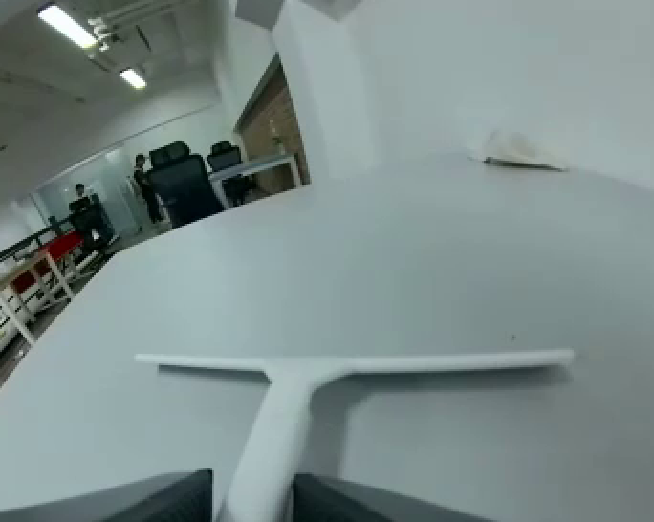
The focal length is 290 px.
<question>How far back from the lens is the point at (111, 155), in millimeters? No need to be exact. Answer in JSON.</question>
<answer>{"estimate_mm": 4422}</answer>
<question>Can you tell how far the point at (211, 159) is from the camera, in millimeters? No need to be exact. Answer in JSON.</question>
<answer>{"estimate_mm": 3973}</answer>
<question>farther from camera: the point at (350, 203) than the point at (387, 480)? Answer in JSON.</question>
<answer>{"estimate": true}</answer>
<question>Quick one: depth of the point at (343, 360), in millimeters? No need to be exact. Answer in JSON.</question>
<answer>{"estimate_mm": 138}</answer>
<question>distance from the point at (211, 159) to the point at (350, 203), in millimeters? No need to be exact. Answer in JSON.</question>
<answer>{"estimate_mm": 4102}</answer>
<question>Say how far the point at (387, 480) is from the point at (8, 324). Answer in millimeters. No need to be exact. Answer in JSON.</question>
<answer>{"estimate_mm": 4548}</answer>
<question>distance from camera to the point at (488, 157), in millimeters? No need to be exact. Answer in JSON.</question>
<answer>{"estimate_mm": 631}</answer>
